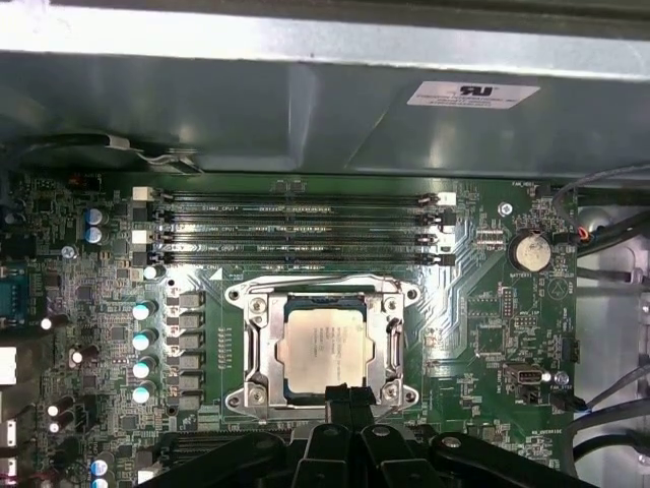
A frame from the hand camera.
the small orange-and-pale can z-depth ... Small orange-and-pale can not visible
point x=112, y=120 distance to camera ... 13.9cm
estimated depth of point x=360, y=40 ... 6.3cm
